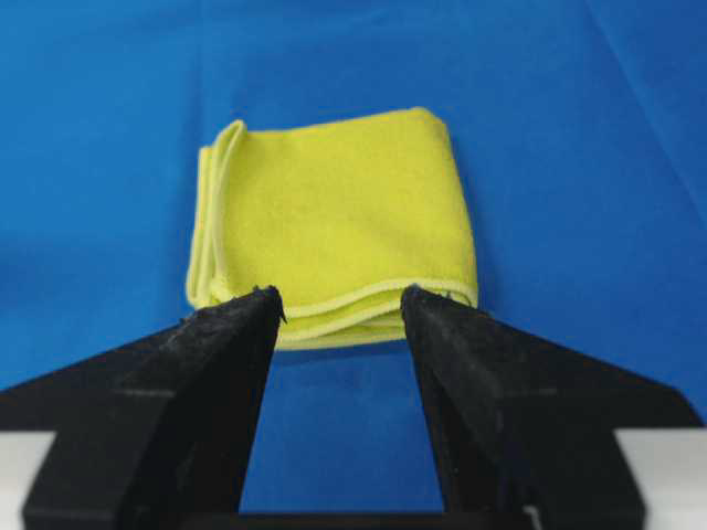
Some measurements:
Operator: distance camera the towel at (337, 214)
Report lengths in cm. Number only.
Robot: 39.2
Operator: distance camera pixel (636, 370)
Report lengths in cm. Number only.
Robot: 32.9
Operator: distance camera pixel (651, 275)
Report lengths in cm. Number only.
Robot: 36.1
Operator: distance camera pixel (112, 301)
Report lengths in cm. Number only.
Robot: 38.4
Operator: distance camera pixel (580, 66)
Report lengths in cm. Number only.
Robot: 47.4
